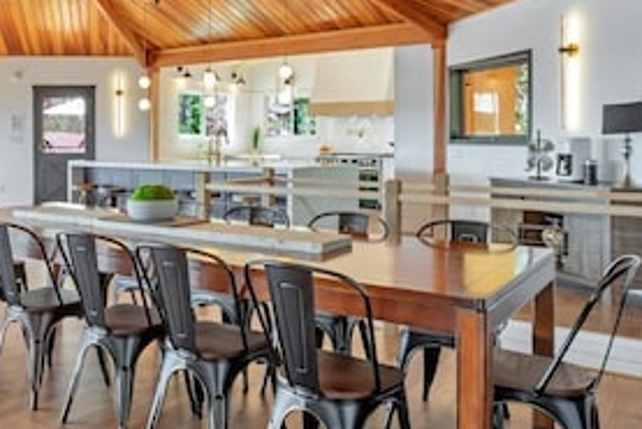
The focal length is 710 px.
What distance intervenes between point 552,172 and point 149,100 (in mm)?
6721

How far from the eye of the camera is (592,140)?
23.1ft

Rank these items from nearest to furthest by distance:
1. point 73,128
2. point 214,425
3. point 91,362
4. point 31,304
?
point 214,425 → point 31,304 → point 91,362 → point 73,128

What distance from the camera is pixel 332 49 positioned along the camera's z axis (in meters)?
10.1

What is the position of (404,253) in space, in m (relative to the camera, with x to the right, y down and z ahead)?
(0.33, 0.16, 3.27)

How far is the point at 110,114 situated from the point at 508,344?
28.6ft

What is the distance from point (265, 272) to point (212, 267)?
0.39 meters

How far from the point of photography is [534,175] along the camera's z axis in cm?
733

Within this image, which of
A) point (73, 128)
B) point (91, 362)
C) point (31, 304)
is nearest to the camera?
point (31, 304)

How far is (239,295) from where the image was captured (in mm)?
2779

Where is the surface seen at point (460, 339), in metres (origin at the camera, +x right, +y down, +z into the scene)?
(0.41, 0.38, 2.45)

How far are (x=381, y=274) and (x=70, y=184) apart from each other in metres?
9.05

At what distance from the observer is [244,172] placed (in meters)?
8.85

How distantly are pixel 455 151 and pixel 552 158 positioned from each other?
80.4 inches

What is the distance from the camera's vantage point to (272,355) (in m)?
2.88

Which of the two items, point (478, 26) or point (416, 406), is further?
point (478, 26)

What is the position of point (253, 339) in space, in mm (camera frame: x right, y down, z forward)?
(-299, 514, 3048)

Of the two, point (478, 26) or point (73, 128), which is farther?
point (73, 128)

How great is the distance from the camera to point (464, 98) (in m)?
9.27

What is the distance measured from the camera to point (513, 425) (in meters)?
3.72

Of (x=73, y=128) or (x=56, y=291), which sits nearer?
(x=56, y=291)

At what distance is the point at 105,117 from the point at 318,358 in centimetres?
1022

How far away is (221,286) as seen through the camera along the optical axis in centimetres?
292
